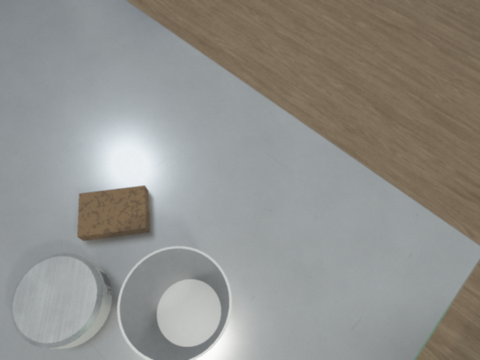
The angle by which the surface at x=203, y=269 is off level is 80°.
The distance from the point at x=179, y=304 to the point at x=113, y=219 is 11.0 centimetres.
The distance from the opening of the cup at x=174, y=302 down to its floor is 7.5 centimetres.
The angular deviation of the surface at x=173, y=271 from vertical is 11°.
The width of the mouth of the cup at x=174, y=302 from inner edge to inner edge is 8.7 centimetres.
